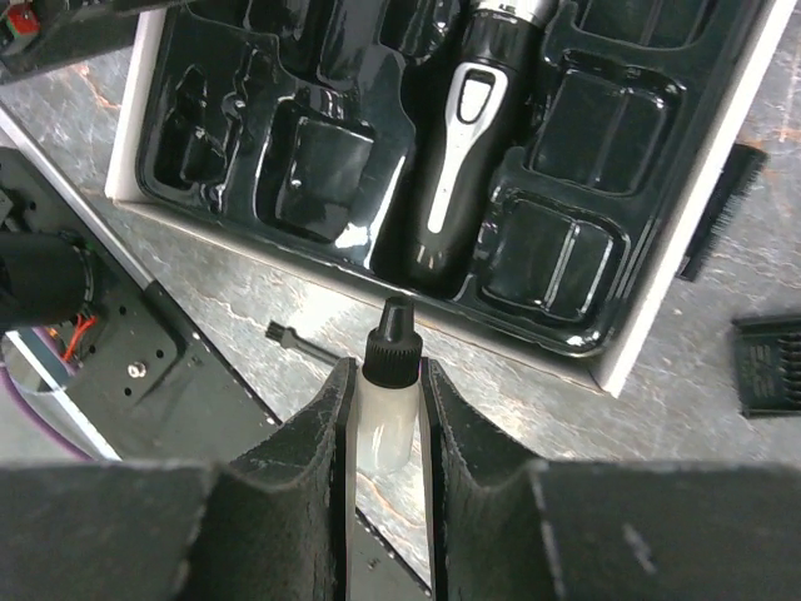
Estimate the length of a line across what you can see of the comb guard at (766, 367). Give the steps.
Physical span ≈ 5.0 cm
Edge pixels: (766, 316), (766, 416)
Span in pixels = 416 − 316 = 100 px
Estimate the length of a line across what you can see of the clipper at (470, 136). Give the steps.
Physical span ≈ 3.2 cm
Edge pixels: (437, 125), (503, 148)
Span in pixels = √((503 − 437)² + (148 − 125)²) = 70 px
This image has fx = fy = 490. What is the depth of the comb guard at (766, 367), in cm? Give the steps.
Depth = focal length × physical span / span in pixels = 490 × 5.0 / 100 = 24.5 cm
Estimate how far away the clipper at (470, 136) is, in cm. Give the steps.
Depth = focal length × physical span / span in pixels = 490 × 3.2 / 70 = 22.4 cm
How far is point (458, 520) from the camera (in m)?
0.073
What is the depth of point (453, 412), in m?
0.100
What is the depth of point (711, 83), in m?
0.189
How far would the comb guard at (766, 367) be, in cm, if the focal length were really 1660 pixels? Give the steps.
Depth = focal length × physical span / span in pixels = 1660 × 5.0 / 100 = 83.0 cm
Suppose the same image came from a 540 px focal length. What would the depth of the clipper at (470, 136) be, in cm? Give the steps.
Depth = focal length × physical span / span in pixels = 540 × 3.2 / 70 = 24.7 cm
